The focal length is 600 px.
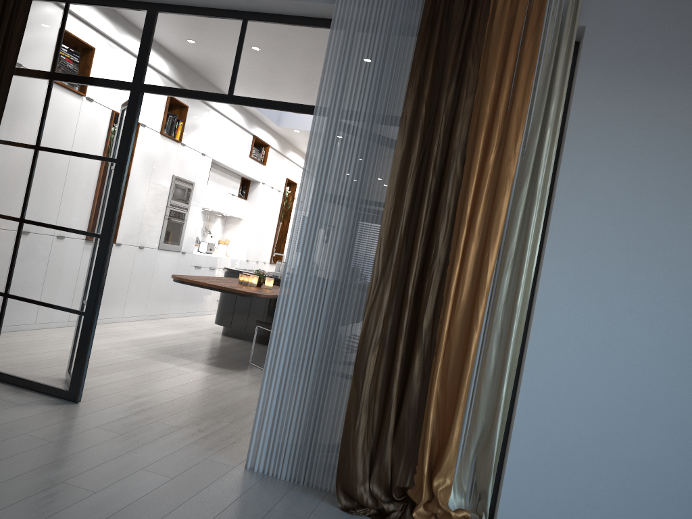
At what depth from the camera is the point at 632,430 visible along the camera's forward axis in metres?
2.97

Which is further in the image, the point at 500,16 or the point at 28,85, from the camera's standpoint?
the point at 28,85

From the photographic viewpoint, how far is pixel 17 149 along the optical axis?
418 cm

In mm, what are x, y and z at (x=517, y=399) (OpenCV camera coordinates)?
(905, 820, 3164)

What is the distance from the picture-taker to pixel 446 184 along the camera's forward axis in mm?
3152

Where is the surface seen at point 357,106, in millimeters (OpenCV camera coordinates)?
(63, -775, 3381)

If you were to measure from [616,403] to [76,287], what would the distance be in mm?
3341

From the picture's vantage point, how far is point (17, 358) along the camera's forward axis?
406 centimetres

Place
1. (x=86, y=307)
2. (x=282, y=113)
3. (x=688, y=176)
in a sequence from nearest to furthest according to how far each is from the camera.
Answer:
(x=688, y=176)
(x=86, y=307)
(x=282, y=113)

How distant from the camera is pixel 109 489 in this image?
2761 mm

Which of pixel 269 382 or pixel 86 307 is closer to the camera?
pixel 269 382

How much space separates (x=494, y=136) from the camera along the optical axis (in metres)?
3.14

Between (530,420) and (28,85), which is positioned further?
(28,85)

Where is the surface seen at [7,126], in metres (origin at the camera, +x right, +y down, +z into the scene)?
(-2.38, -0.83, 4.22)

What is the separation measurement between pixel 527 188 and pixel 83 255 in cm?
286

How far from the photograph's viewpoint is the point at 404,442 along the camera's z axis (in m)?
3.08

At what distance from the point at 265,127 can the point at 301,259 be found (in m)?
7.48

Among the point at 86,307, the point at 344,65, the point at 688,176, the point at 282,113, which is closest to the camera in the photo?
the point at 688,176

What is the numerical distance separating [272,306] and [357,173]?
14.9 feet

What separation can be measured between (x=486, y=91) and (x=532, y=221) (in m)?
0.73

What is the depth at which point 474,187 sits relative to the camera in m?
3.16

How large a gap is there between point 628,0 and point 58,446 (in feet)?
12.4

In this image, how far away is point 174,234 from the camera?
8274 millimetres
